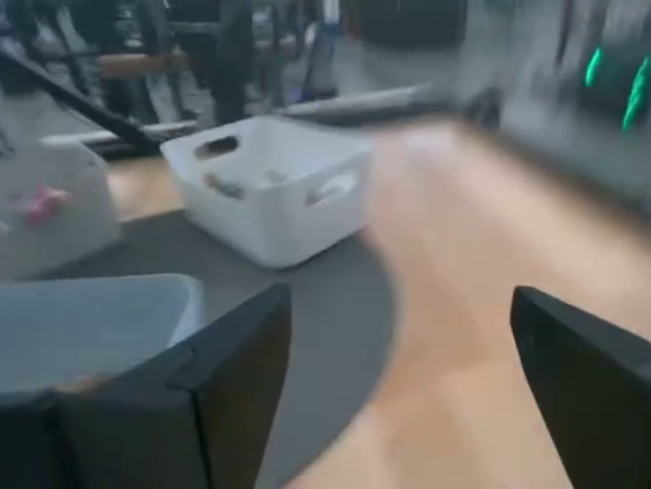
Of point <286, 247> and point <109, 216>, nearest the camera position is point <286, 247>.
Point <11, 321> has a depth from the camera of 0.271 meters.
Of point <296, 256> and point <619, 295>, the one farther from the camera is point <296, 256>.
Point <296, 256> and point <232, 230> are 0.074 meters apart.
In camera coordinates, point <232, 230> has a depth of 0.417 meters.
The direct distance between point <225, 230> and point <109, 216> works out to 0.115 meters.
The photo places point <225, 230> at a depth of 0.428 meters.
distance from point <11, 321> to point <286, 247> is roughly 0.190 meters
